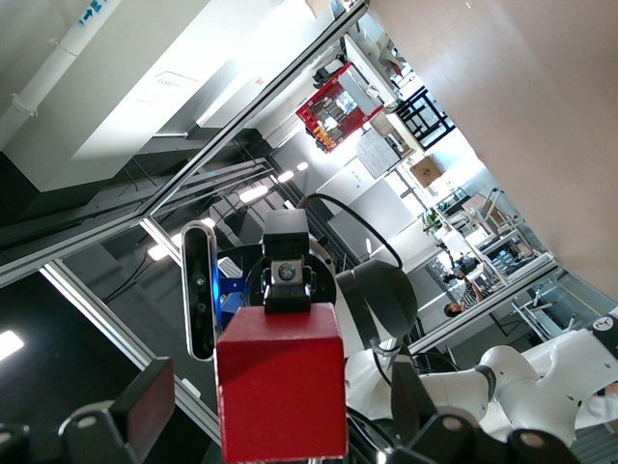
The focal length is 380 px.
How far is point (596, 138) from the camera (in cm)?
57.5
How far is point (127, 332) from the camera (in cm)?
108.6
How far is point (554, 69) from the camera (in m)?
0.55
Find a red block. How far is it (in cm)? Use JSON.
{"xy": [280, 362], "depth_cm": 17.0}
